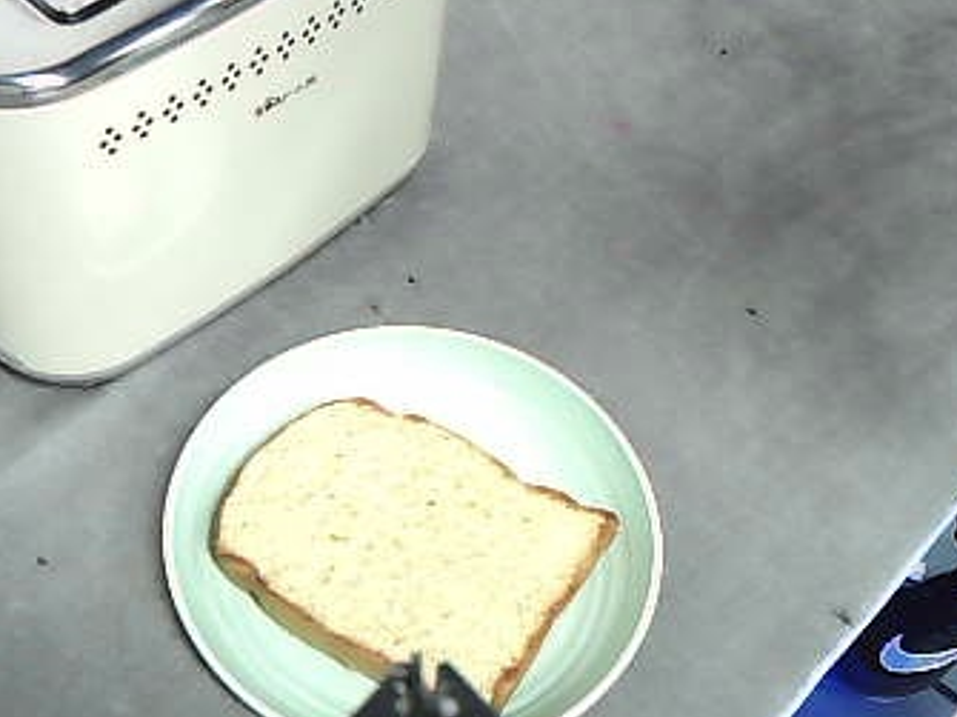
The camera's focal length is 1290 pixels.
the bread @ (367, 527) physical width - 142 mm
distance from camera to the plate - 582 mm
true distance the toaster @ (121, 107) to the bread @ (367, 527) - 192 mm
